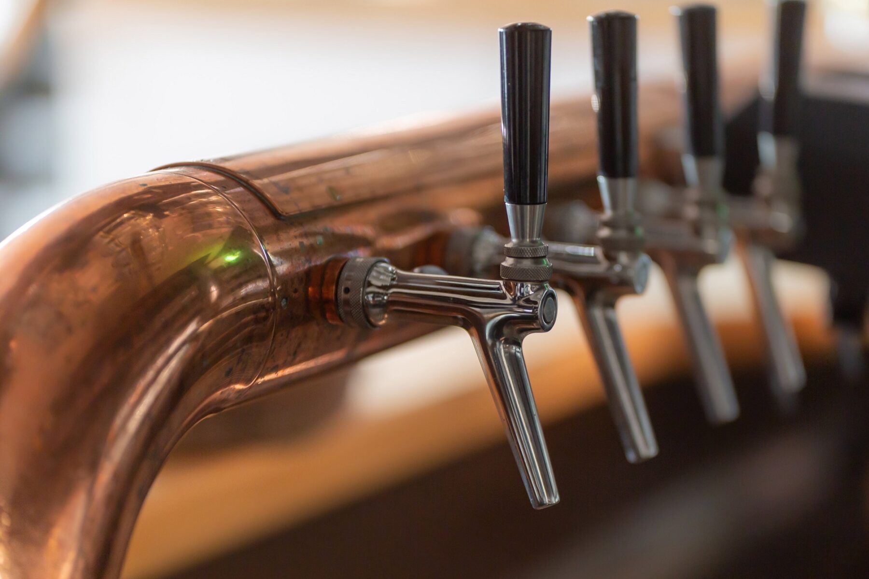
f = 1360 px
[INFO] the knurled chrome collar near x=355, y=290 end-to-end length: 3 centimeters
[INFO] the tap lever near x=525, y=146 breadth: 2 centimeters
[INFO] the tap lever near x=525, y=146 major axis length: 12 centimeters
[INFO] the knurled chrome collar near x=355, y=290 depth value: 67 centimeters
